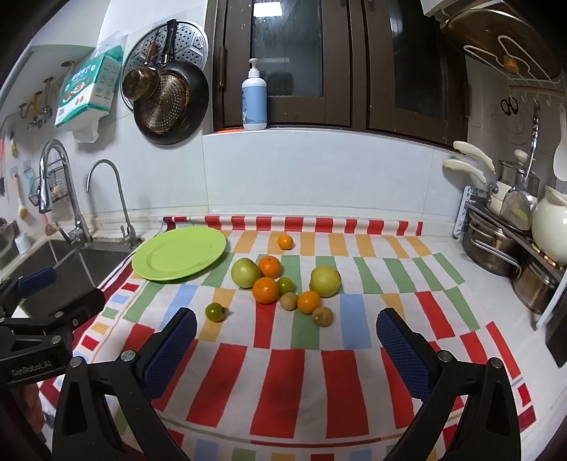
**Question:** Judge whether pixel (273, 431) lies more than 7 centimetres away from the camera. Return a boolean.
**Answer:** true

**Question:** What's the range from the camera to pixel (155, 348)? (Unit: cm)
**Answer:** The camera is 6.8 centimetres from pixel (155, 348).

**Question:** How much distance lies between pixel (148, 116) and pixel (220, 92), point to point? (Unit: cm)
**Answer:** About 19.9 centimetres, straight-line.

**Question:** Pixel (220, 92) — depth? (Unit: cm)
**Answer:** About 45.7 centimetres from the camera.

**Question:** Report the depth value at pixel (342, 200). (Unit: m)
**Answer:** The camera is 0.526 metres from pixel (342, 200).

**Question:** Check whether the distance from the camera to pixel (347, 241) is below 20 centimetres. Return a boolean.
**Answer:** false

